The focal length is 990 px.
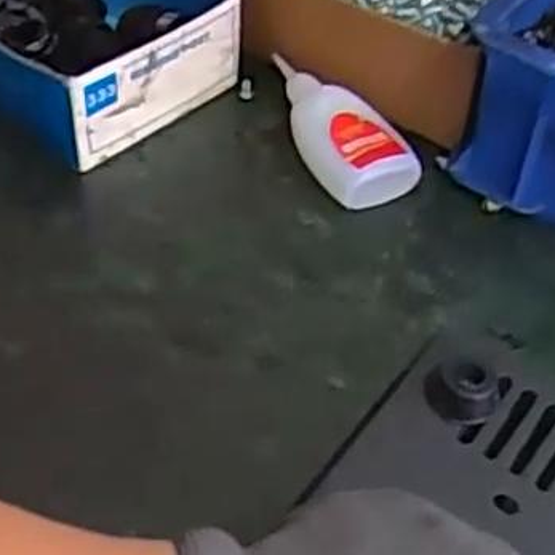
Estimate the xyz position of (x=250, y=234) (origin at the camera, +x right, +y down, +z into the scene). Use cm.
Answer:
(-1.2, -1.9, 43.4)

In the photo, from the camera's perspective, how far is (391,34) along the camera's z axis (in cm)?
45.9

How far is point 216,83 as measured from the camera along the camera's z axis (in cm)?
48.7

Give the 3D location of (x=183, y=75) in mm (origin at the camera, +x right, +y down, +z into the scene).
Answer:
(-45, -95, 467)

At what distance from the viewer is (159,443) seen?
368mm

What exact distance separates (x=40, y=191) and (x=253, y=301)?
11.0 centimetres

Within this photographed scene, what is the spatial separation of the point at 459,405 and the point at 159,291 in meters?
0.133

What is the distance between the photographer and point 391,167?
17.09 inches

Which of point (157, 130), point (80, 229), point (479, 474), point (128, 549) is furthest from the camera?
point (157, 130)

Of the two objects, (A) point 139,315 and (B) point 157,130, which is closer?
(A) point 139,315

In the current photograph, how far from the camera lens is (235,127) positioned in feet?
1.601

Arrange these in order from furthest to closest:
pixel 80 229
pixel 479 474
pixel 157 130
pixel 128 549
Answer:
pixel 157 130 → pixel 80 229 → pixel 479 474 → pixel 128 549

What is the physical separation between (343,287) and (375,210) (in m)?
0.047

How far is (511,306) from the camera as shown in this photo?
41.9 cm

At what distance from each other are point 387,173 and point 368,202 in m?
0.015

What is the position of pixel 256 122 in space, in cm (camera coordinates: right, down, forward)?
(-1.0, -7.6, 48.9)

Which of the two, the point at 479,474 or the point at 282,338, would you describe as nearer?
the point at 479,474

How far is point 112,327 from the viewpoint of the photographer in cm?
39.8

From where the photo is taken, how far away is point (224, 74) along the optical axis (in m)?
0.488

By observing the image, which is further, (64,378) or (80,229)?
(80,229)

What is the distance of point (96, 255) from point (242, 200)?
0.235ft

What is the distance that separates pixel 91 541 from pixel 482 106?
0.899 ft

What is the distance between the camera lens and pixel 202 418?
373 millimetres
